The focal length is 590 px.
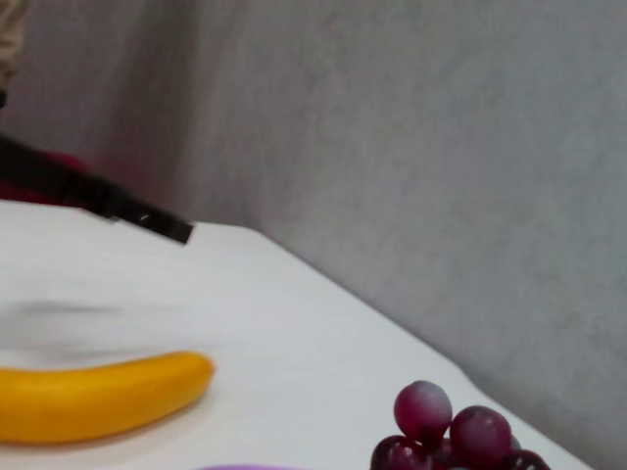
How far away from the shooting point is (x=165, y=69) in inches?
49.31

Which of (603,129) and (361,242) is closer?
(603,129)

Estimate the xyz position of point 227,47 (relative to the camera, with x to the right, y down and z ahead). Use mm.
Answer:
(-168, -344, 1085)

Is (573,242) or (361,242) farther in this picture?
(361,242)

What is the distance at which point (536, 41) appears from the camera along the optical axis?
62.8 cm

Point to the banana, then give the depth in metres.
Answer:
(89, 397), 0.345 metres

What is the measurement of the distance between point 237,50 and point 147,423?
0.812 metres

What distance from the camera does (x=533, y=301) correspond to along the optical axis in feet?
2.000

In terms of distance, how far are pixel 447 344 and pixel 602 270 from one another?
0.192 metres

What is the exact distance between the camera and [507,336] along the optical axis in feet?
2.057

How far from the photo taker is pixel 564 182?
1.955 ft

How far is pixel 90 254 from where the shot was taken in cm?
64.5

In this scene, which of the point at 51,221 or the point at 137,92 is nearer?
the point at 51,221

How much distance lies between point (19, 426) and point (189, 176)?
2.859 feet

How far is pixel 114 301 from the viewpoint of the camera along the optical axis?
54.9 centimetres

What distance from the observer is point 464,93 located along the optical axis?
69.0 cm

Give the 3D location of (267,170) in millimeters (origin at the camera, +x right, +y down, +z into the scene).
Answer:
(-86, -108, 979)

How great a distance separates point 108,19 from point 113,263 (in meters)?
1.037
